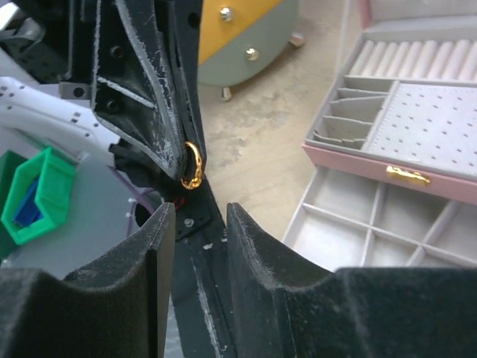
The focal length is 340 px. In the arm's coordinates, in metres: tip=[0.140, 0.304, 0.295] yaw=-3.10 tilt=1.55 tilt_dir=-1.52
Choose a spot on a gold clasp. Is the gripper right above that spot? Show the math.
Gold clasp: at (415, 178)
Where the gripper would land: (358, 331)
Error right in the image ≈ 0.094 m
Error up in the image ≈ 0.106 m
Image right, in the arm's axes = (cos(yaw), sin(yaw)) = (cos(-3.10), sin(-3.10)) = (-0.999, -0.042)
Image up, in the arm's axes = (-sin(yaw), cos(yaw)) = (0.042, -0.999)
Move = error right × image right + error up × image up = 0.094 × (-0.999, -0.042) + 0.106 × (0.042, -0.999) = (-0.089, -0.110) m
Target = tip + move = (0.140, 0.304) + (-0.089, -0.110) = (0.051, 0.194) m
Length of the move = √((-0.089)² + (-0.110)²) = 0.141 m
Lined up (within 0.02 m)? 0.141 ≥ 0.02, so no
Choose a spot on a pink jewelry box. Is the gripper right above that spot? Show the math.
Pink jewelry box: at (422, 126)
Where the gripper would land: (358, 331)
Error right in the image ≈ 0.119 m
Error up in the image ≈ 0.156 m
Image right, in the arm's axes = (cos(yaw), sin(yaw)) = (cos(-3.10), sin(-3.10)) = (-0.999, -0.042)
Image up, in the arm's axes = (-sin(yaw), cos(yaw)) = (0.042, -0.999)
Move = error right × image right + error up × image up = 0.119 × (-0.999, -0.042) + 0.156 × (0.042, -0.999) = (-0.112, -0.161) m
Target = tip + move = (0.140, 0.304) + (-0.112, -0.161) = (0.028, 0.143) m
Length of the move = √((-0.112)² + (-0.161)²) = 0.196 m
Lined up (within 0.02 m)? 0.196 ≥ 0.02, so no
